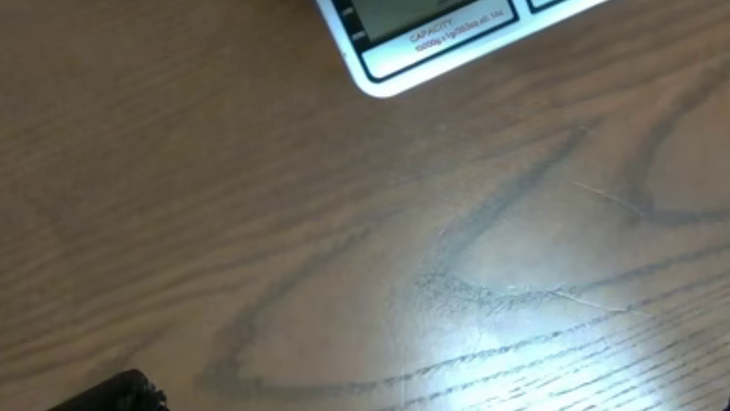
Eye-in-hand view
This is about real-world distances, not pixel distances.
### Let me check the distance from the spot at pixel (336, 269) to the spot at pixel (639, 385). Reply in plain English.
Measured point to point, the spot at pixel (336, 269) and the spot at pixel (639, 385) are 154 mm apart.

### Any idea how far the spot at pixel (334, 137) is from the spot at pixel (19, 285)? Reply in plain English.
The estimated distance from the spot at pixel (19, 285) to the spot at pixel (334, 137) is 164 mm.

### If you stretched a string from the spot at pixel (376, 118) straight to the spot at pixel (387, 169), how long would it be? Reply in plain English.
The spot at pixel (376, 118) and the spot at pixel (387, 169) are 24 mm apart.

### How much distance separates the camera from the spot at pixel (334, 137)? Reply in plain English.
The spot at pixel (334, 137) appears at a camera distance of 282 mm.

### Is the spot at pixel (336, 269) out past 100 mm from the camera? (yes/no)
yes

